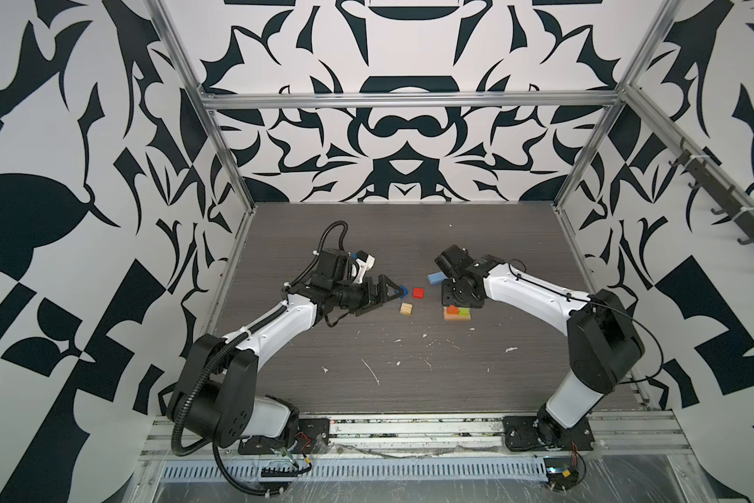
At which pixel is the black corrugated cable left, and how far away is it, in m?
(279, 307), 0.571 m
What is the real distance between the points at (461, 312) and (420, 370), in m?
0.195
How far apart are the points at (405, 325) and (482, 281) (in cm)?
37.1
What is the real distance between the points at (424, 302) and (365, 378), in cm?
26.8
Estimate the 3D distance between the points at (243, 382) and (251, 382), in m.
0.024
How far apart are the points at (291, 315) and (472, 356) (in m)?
0.530
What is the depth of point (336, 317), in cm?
74.3
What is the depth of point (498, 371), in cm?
85.3
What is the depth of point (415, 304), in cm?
96.3
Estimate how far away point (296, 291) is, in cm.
63.9
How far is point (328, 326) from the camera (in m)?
0.720
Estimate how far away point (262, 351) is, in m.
0.496
